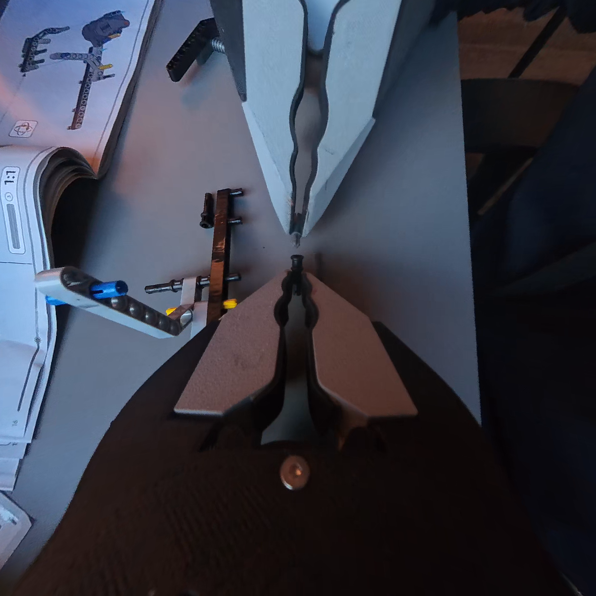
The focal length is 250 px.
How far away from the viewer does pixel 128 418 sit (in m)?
0.06

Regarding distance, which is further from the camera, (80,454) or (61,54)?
(61,54)

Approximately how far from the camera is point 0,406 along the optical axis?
13.7cm

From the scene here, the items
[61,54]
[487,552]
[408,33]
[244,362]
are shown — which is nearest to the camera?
[487,552]

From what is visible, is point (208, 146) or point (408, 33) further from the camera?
point (208, 146)

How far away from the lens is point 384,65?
0.348 ft

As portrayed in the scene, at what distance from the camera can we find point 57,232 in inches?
6.50

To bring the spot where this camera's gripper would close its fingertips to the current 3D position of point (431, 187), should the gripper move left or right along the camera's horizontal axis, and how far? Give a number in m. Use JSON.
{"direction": "right", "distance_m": 0.092}

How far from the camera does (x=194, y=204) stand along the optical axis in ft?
0.56

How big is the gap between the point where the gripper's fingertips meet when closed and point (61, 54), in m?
0.27

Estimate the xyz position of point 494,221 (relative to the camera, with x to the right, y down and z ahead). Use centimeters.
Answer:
(16.5, -6.4, 21.1)

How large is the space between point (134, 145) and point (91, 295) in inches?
6.45

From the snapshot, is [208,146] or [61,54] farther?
[61,54]

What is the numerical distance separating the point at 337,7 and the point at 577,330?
0.19 m

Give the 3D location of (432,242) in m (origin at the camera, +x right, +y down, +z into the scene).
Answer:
(0.087, -0.036, 0.162)

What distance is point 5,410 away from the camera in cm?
13.7

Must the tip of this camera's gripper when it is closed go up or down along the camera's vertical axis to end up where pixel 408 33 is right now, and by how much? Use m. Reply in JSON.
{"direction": "up", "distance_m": 0.093}

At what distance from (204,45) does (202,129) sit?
0.235ft

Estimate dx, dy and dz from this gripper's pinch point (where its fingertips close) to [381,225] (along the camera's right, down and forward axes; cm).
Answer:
(5.6, -3.3, 1.3)

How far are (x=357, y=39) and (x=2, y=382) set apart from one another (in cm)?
24.6

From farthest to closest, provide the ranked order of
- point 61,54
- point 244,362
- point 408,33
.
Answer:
1. point 61,54
2. point 408,33
3. point 244,362

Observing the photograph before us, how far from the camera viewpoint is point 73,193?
17.2 cm

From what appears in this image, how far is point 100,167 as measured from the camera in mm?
171

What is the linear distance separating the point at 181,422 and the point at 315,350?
1.68 inches

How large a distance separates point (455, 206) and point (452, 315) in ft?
0.25

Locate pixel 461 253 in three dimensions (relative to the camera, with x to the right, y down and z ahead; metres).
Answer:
(0.105, -0.028, 0.160)

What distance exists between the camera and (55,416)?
138mm
